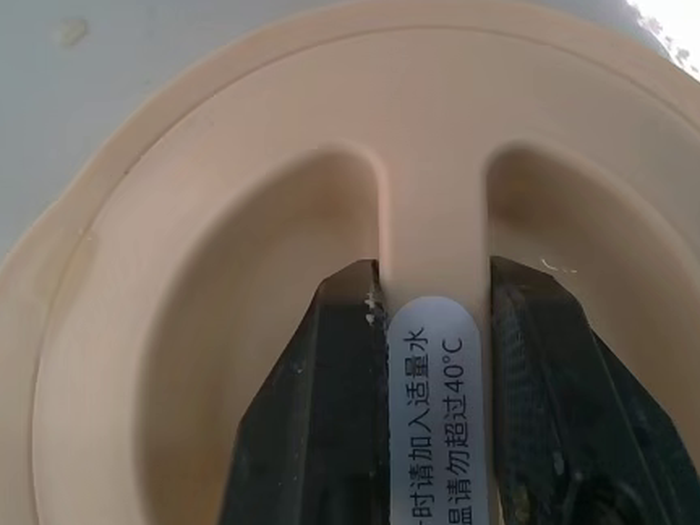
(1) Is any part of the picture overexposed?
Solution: Yes, the top right corner.
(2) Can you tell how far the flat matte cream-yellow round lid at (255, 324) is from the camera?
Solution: around 0.106 meters
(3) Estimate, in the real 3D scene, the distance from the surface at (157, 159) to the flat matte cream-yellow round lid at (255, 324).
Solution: around 0.031 meters
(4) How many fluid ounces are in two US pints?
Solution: 32 fluid ounces
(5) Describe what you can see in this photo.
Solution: A round, peach-beige plastic object with two recessed hollows rests on or near a pale surface. Two dark gripper fingers reach into the hollows on either side of the raised bar between them. A light label with dark Chinese text runs along that bar.
